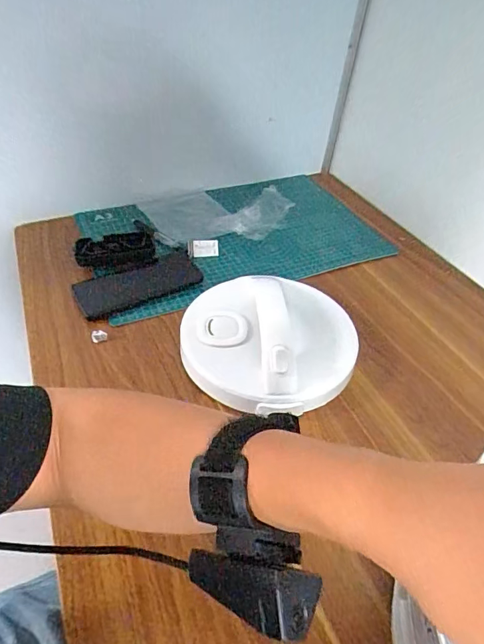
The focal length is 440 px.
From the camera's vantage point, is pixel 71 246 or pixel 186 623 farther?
pixel 71 246

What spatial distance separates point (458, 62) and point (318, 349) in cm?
80.7

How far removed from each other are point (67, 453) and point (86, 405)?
1.20 inches

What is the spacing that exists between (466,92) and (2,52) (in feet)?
3.046

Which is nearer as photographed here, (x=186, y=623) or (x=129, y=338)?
(x=186, y=623)

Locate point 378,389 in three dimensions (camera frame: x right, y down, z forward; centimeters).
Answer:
(15.1, 7.5, 49.0)

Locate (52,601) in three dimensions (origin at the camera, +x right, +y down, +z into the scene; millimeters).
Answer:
(-195, 288, 457)

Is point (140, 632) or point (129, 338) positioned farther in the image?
point (129, 338)

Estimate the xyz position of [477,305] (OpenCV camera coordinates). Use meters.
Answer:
(0.322, -0.023, 0.605)

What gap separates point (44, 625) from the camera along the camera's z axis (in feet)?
1.428

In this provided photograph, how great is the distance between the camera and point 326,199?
756 mm

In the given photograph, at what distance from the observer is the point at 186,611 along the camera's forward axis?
32.8 centimetres

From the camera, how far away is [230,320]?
0.511m

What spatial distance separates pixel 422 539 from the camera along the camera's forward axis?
155 millimetres

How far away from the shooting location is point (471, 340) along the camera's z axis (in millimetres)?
567

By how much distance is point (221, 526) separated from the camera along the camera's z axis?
0.222m

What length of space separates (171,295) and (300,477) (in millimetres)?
429

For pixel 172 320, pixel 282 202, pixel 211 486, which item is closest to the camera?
pixel 211 486

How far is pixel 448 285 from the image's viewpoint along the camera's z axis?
62.1 cm

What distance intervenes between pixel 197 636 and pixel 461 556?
25.0 centimetres

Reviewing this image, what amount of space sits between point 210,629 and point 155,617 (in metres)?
0.041

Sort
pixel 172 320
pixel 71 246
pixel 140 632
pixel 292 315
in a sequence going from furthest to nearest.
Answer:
pixel 71 246, pixel 172 320, pixel 292 315, pixel 140 632

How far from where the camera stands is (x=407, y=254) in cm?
69.7
